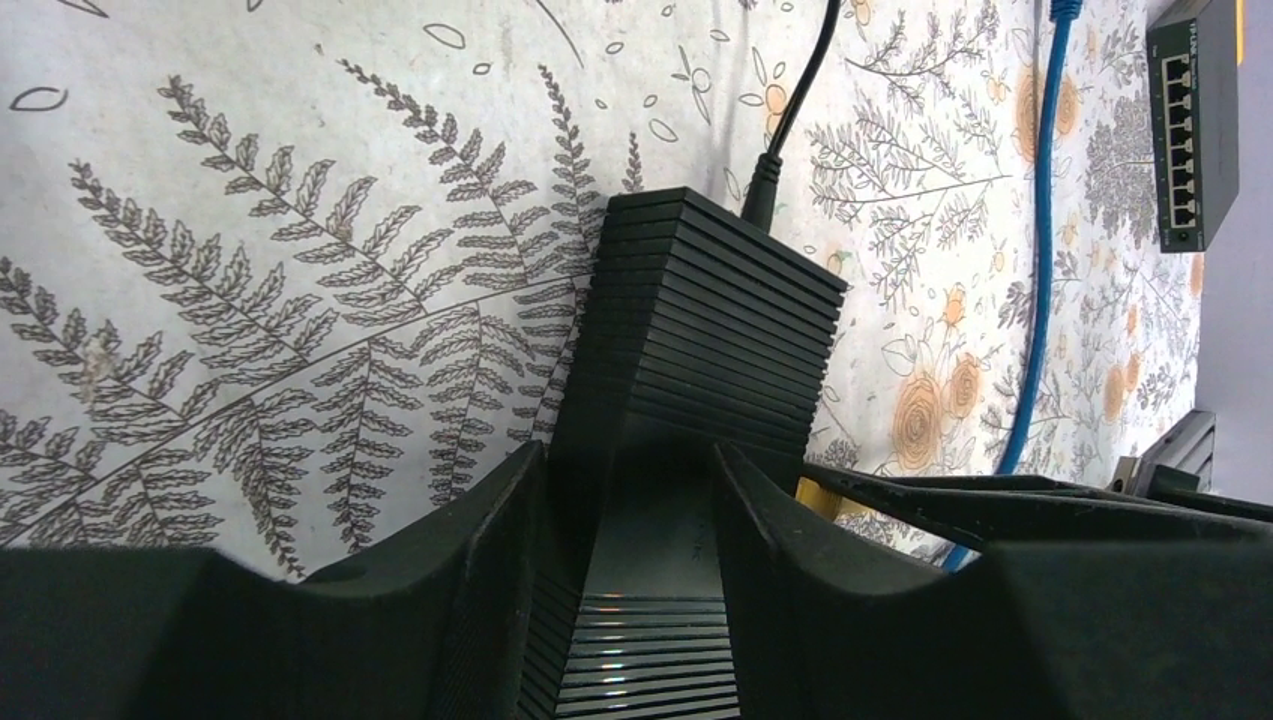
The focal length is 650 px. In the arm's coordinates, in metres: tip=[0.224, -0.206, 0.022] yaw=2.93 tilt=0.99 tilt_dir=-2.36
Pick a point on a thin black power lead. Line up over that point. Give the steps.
Thin black power lead: pixel (761, 194)
Going straight down, the gripper lands at: (630, 447)
Offset right in the image ~ 0.042 m
Offset up in the image ~ 0.062 m
Image right, in the arm's axes = (cos(yaw), sin(yaw)) = (cos(2.93), sin(2.93)) = (-0.978, 0.210)
Image up, in the arm's axes = (-sin(yaw), cos(yaw)) = (-0.210, -0.978)
Move = offset right * image right + offset up * image up = 0.042 * (-0.978, 0.210) + 0.062 * (-0.210, -0.978) = (-0.054, -0.052) m
New position = tip + move = (0.224, -0.206) + (-0.054, -0.052) = (0.170, -0.258) m
Distance to move = sqrt((-0.054)**2 + (-0.052)**2) = 0.075 m
Lined up already (within 0.02 m)? 0.075 >= 0.02, so no
